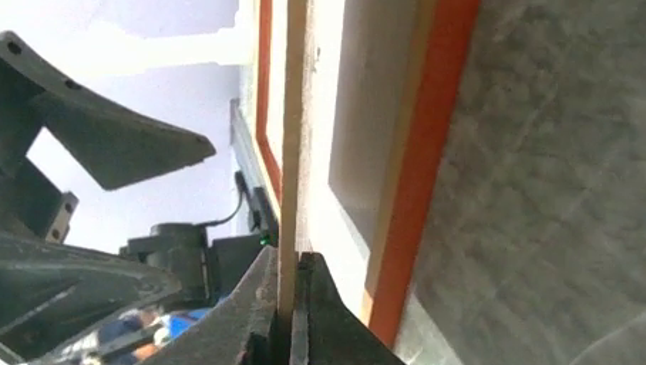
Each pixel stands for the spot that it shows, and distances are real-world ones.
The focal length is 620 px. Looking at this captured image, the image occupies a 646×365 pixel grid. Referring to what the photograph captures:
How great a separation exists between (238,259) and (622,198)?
489 mm

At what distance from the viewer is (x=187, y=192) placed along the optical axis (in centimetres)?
93.0

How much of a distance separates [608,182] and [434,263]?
129mm

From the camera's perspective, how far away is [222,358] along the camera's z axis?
8.1 centimetres

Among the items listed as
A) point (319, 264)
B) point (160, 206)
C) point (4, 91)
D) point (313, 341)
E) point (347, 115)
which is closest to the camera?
point (313, 341)

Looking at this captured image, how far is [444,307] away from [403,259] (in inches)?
1.42

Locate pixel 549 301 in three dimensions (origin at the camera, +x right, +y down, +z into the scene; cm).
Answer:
(7.9, 4.2, 21.5)

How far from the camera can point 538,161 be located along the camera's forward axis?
0.213 meters

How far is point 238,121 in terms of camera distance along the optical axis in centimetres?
85.6

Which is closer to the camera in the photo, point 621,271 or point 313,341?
point 313,341

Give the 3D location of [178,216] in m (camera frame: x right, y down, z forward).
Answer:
(-0.222, 0.053, 0.947)

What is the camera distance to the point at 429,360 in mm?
319

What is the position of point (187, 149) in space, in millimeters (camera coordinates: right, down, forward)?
(-73, -17, 331)

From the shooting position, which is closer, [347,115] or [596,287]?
[596,287]

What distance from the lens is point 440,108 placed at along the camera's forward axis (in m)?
0.266

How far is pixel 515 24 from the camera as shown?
21.7cm

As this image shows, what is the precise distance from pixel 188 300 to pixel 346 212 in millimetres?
245

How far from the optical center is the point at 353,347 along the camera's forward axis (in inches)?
3.38

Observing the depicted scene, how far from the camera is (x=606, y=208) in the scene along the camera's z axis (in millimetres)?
183

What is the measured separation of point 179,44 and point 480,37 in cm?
39.9

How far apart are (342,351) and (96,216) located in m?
0.885

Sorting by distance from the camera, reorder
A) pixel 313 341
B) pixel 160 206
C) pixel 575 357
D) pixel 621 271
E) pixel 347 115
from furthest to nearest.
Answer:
pixel 160 206 → pixel 347 115 → pixel 575 357 → pixel 621 271 → pixel 313 341

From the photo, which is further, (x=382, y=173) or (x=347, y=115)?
(x=347, y=115)
